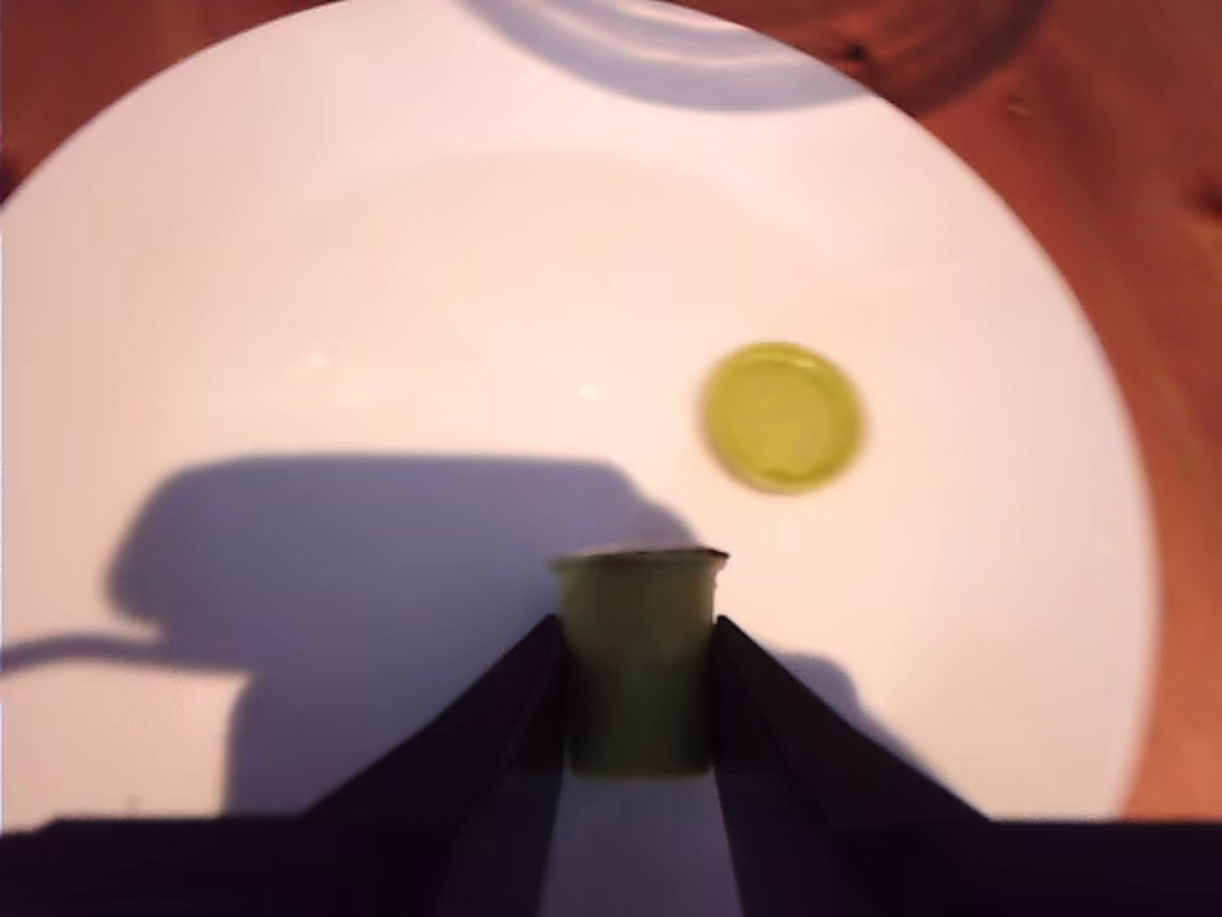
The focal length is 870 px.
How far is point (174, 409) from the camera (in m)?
0.14
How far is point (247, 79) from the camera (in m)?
0.16
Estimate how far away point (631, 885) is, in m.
0.13
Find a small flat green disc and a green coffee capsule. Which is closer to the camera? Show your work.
Small flat green disc: pixel (781, 415), depth ≈ 16.6 cm
Green coffee capsule: pixel (634, 650), depth ≈ 11.5 cm
Comparison: 11.5 < 16.6
Answer: green coffee capsule
